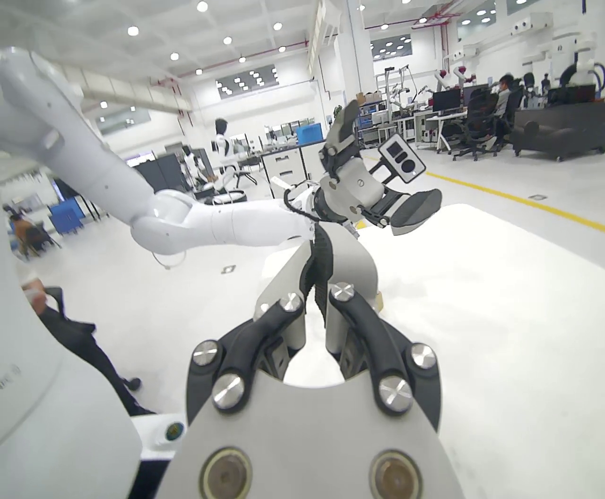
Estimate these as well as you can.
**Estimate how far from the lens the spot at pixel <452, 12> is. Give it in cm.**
approx. 445.6 centimeters

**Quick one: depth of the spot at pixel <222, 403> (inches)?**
approx. 2.1 inches

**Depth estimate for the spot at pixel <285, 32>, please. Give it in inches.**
approx. 185.0 inches

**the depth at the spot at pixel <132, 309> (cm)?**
approx. 205.3 centimeters

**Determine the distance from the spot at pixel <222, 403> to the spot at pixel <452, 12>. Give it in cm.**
approx. 737.6 centimeters

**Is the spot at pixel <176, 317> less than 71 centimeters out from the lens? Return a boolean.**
false

